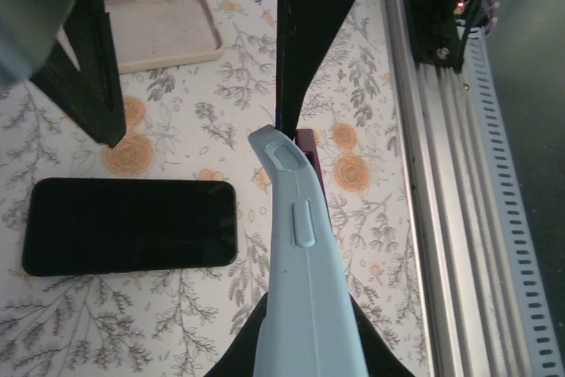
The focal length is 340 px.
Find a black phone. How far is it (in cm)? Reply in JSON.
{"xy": [111, 225], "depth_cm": 25.3}
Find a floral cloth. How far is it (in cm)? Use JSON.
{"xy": [150, 323], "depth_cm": 24.8}
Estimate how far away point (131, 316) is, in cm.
24.6
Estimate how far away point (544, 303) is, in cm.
35.4
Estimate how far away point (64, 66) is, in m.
0.117
